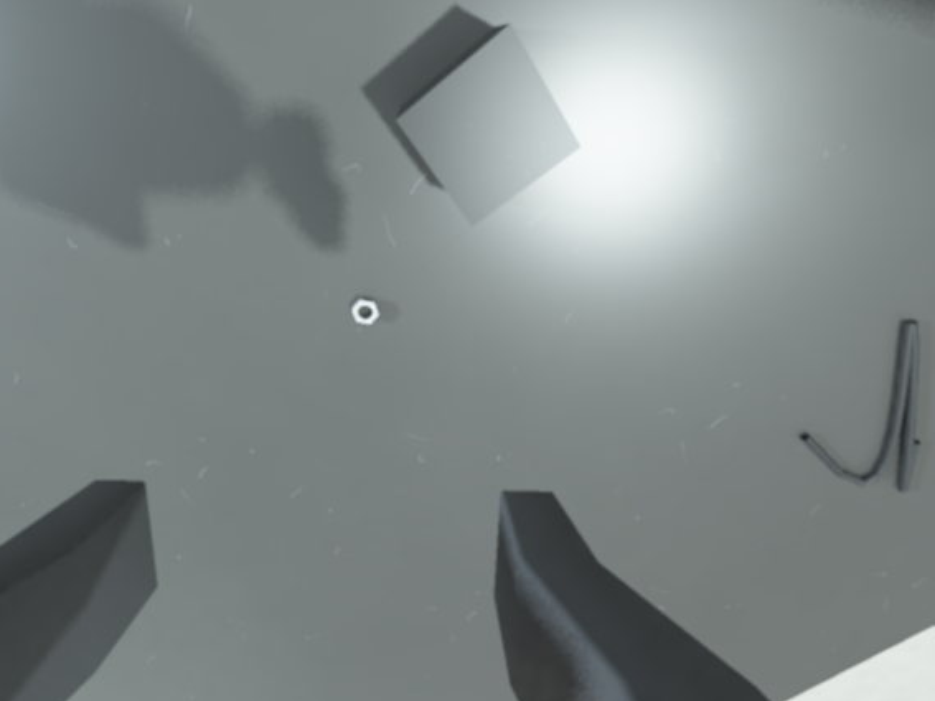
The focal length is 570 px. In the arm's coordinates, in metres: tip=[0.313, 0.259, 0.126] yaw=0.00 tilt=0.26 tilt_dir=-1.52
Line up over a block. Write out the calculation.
Block: pixel (488, 124)
Where the gripper would land: (375, 266)
Error right in the image: about 0.038 m
Error up in the image: about 0.059 m
Image right, in the arm's axes = (cos(yaw), sin(yaw)) = (cos(0.00), sin(0.00)) = (1.000, 0.000)
Image up, in the arm's axes = (-sin(yaw), cos(yaw)) = (0.000, 1.000)
Move = error right * image right + error up * image up = 0.038 * (1.000, 0.000) + 0.059 * (0.000, 1.000) = (0.038, 0.059) m
Goal = tip + move = (0.313, 0.259) + (0.038, 0.059) = (0.351, 0.318) m
Length of the move = sqrt(0.038^2 + 0.059^2) = 0.070 m
Lined up to begin with (within 0.02 m)? 0.070 >= 0.02, so no
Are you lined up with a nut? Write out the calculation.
Nut: pixel (365, 317)
Where the gripper would land: (375, 266)
Error right in the image: about -0.005 m
Error up in the image: about -0.022 m
Image right, in the arm's axes = (cos(yaw), sin(yaw)) = (cos(0.00), sin(0.00)) = (1.000, 0.000)
Image up, in the arm's axes = (-sin(yaw), cos(yaw)) = (0.000, 1.000)
Move = error right * image right + error up * image up = -0.005 * (1.000, 0.000) + (-0.022) * (0.000, 1.000) = (-0.005, -0.022) m
Goal = tip + move = (0.313, 0.259) + (-0.005, -0.022) = (0.308, 0.237) m
Length of the move = sqrt((-0.005)^2 + (-0.022)^2) = 0.023 m
Lined up (within 0.02 m)? 0.023 >= 0.02, so no
